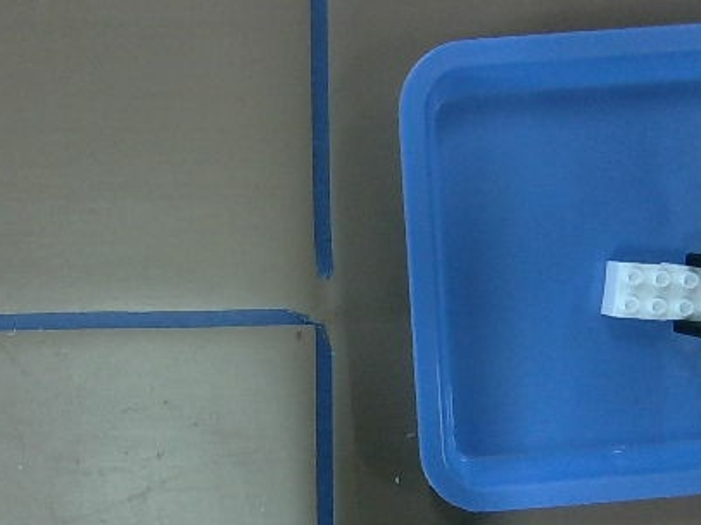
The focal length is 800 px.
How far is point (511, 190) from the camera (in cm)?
47.5
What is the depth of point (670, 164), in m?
0.475
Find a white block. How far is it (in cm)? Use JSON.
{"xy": [639, 289], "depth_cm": 46.4}
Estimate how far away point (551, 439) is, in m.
0.492
